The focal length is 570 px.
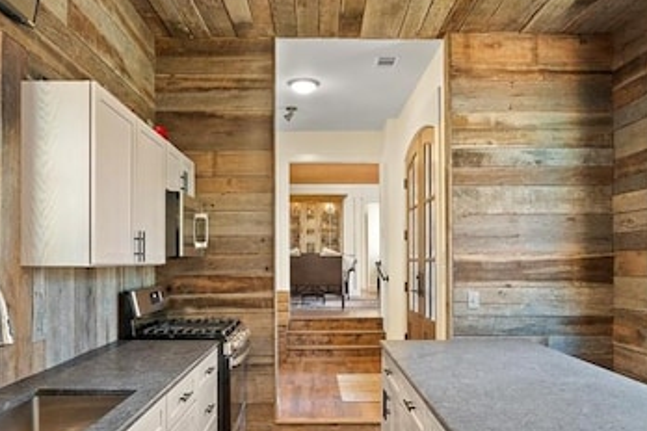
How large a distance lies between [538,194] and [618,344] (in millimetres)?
1107

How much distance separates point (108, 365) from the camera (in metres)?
2.46

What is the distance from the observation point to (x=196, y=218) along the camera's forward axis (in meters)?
3.79

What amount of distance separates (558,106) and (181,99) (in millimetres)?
2553

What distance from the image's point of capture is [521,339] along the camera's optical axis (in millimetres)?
3396

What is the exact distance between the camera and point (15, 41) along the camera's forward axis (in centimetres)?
214

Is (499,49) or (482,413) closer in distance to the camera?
(482,413)

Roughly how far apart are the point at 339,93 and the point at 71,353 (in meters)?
3.64

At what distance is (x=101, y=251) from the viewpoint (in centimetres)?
230

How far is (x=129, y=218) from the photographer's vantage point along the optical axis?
2.61 m

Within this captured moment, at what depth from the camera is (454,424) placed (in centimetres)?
162

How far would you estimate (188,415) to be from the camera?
247 cm

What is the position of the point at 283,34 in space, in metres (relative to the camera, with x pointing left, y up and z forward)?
(0.27, 1.21, 3.94)

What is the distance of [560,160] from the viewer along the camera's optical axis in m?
3.82

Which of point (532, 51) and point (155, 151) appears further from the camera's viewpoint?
point (532, 51)

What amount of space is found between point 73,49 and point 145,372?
1493 millimetres

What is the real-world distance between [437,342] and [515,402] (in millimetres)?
1225

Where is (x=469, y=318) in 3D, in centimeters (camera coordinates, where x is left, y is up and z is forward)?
(-97, -69, 376)

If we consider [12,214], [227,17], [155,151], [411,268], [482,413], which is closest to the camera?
[482,413]

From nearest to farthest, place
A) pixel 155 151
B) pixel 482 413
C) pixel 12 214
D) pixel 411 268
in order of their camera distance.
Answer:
pixel 482 413, pixel 12 214, pixel 155 151, pixel 411 268

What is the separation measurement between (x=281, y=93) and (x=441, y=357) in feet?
11.1

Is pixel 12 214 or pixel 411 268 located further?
pixel 411 268

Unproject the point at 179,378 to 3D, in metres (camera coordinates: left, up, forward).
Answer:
(0.58, -0.65, 2.26)
